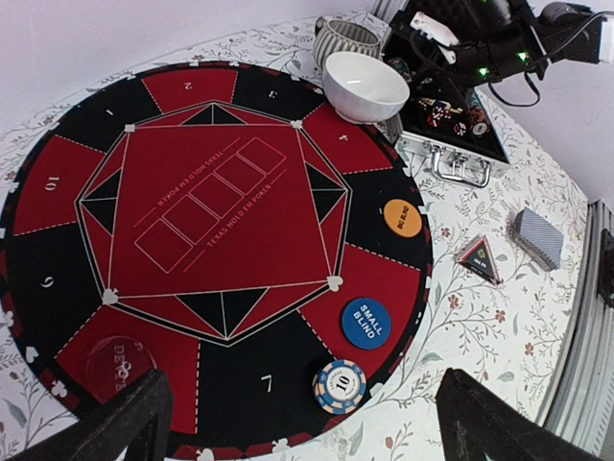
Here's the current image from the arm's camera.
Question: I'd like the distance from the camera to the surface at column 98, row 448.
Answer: Its depth is about 5.2 centimeters.

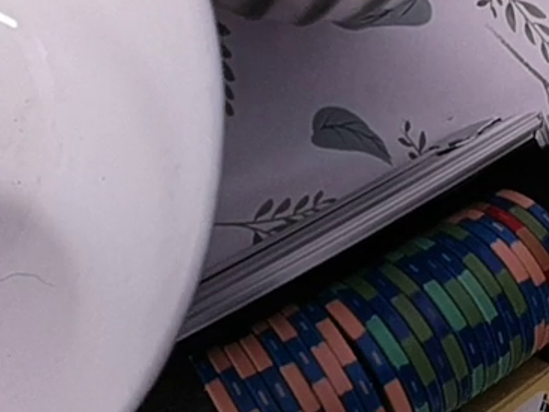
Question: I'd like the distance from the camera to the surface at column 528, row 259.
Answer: Its depth is about 9.8 centimeters.

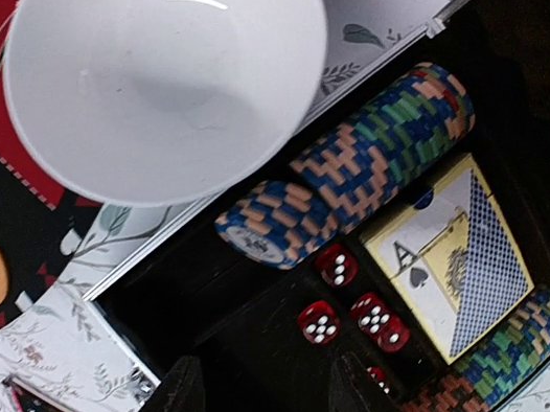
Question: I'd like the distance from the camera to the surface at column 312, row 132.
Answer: Its depth is about 14.9 centimeters.

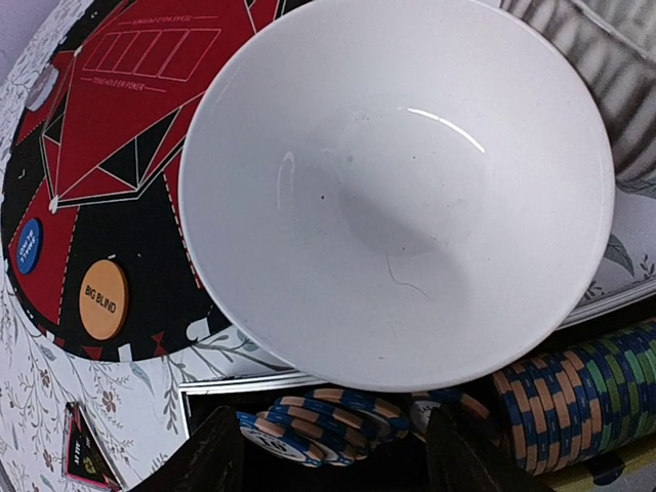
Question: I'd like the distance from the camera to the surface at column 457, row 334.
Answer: Its depth is about 7.9 centimeters.

